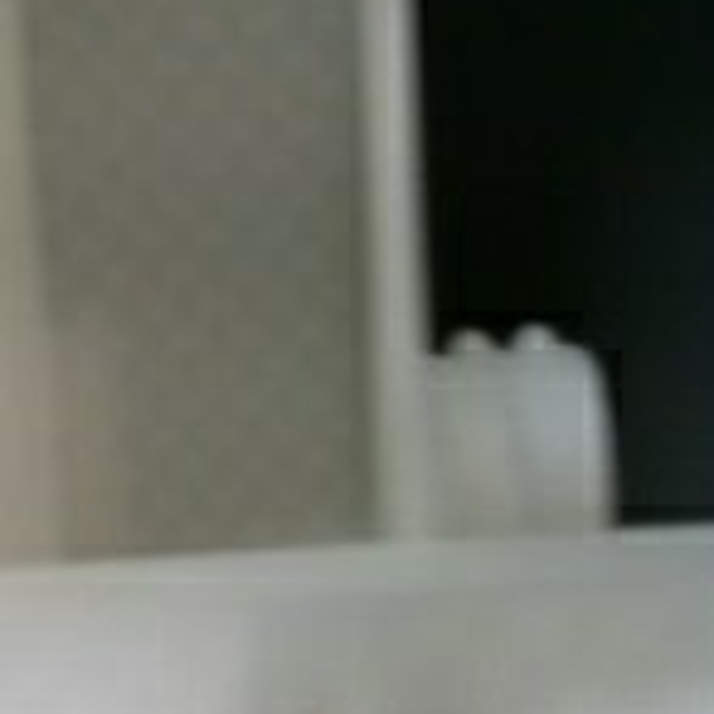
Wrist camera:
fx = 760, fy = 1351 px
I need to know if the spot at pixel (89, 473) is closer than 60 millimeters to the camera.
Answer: No
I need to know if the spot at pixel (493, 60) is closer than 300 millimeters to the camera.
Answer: Yes
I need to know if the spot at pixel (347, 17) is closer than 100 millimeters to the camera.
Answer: No
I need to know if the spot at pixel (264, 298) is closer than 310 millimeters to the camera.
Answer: Yes
